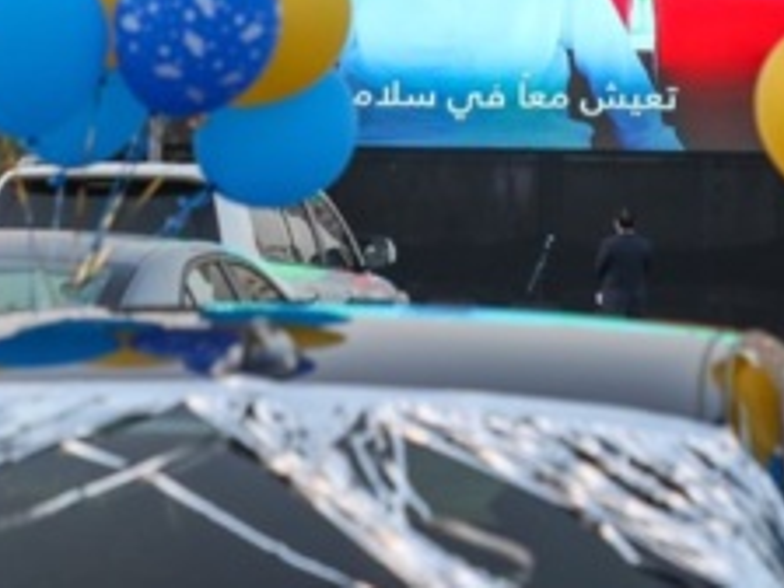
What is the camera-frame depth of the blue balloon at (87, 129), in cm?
869.5
